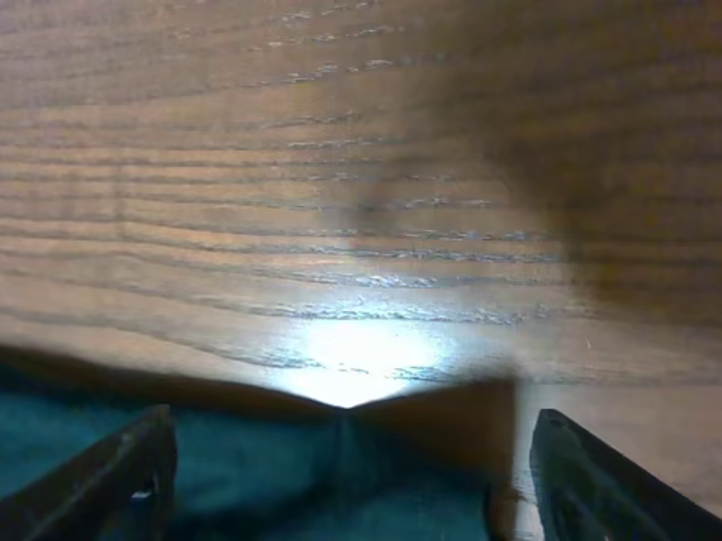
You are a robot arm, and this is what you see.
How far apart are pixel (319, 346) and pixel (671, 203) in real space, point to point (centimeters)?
9.9 cm
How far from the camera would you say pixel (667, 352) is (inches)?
4.7 in
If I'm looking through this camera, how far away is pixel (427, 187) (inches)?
5.1 in
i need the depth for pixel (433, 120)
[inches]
5.0 in
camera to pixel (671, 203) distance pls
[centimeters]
11.4 cm
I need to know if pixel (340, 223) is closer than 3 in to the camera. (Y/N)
N
